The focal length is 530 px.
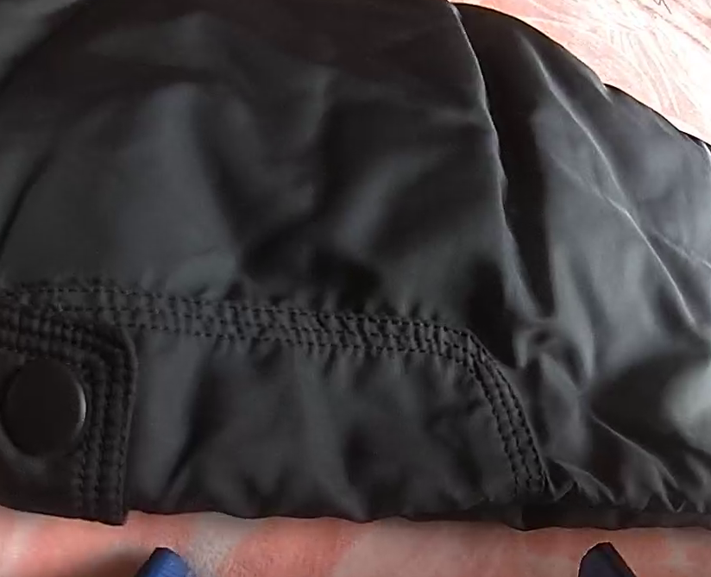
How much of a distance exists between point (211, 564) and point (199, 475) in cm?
2.6

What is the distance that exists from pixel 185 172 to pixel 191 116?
0.054 feet

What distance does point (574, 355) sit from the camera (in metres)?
0.12

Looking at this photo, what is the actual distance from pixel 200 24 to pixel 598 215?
126 millimetres

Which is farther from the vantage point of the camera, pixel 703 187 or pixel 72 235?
pixel 703 187

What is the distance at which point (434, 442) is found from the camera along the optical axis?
0.11 metres

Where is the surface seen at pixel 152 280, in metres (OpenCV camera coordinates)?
(-0.040, -0.003, 0.100)

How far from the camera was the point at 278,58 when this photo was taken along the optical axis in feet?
0.44

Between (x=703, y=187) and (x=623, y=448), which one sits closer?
(x=623, y=448)

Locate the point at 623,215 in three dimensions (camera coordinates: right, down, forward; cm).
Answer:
(8.2, -2.6, 14.9)

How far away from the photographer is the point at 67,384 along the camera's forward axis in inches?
3.27

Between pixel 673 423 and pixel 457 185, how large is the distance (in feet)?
0.30

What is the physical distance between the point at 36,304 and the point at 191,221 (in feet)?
0.12

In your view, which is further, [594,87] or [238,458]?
[594,87]

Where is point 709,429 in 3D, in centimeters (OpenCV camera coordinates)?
(10.9, 3.8, 13.1)

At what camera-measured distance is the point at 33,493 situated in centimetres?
7.8

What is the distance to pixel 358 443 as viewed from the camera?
0.337 ft

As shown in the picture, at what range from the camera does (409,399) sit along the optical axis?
10.9cm

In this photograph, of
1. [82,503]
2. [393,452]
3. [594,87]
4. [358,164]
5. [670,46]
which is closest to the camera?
[82,503]

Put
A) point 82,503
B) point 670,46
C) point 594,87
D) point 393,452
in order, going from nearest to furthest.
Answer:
point 82,503, point 393,452, point 594,87, point 670,46

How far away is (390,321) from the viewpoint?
0.374 feet

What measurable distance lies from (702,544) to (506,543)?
78 mm

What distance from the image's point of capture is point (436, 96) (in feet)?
0.46
